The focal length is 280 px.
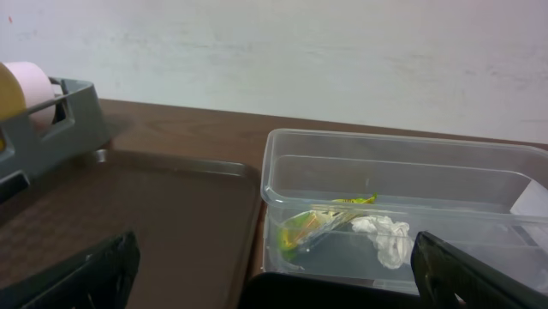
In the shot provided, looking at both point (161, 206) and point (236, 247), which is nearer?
point (236, 247)

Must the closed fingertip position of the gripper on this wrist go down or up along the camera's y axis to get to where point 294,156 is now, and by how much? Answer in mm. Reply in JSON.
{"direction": "up", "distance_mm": 31}

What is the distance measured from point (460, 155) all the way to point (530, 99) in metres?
0.359

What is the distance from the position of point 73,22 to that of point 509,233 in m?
0.838

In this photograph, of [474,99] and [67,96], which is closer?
[67,96]

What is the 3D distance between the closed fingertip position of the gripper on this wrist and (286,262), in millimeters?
199

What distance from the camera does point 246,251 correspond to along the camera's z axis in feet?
0.979

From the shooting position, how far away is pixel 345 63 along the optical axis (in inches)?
21.88

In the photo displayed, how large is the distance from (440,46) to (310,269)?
48.3cm

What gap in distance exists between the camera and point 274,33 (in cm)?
55.0

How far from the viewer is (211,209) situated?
357 mm

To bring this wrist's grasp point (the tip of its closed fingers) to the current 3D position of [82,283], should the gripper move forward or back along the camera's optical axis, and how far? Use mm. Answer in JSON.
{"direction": "back", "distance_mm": 22}

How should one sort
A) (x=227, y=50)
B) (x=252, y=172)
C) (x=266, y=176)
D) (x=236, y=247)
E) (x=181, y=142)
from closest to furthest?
(x=266, y=176)
(x=236, y=247)
(x=252, y=172)
(x=181, y=142)
(x=227, y=50)

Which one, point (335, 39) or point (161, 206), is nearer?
point (161, 206)

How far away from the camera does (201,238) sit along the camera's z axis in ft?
1.029

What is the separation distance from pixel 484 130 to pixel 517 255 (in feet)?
1.199

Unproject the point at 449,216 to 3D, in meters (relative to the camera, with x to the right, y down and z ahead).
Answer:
(0.165, 0.059, 0.255)

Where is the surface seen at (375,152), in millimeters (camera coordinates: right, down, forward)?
(123, -1, 328)

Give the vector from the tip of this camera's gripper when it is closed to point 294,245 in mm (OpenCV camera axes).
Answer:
(24, 61, 192)

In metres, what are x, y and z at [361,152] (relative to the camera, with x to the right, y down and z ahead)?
(0.107, -0.001, 0.329)

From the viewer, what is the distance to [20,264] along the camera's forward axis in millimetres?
278

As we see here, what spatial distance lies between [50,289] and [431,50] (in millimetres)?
617

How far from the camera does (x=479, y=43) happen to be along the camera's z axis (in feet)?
1.641

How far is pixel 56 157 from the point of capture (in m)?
0.401

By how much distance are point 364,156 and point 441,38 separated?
343 millimetres

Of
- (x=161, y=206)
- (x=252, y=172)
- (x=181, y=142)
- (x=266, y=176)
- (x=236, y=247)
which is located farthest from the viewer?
(x=181, y=142)

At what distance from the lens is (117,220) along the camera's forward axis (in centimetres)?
33.4
